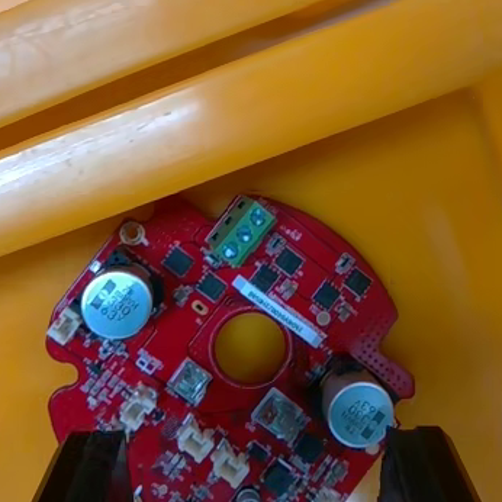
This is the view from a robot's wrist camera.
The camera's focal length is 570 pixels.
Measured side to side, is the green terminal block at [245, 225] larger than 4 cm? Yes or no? No.
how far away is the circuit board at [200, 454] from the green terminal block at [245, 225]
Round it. 6 cm.
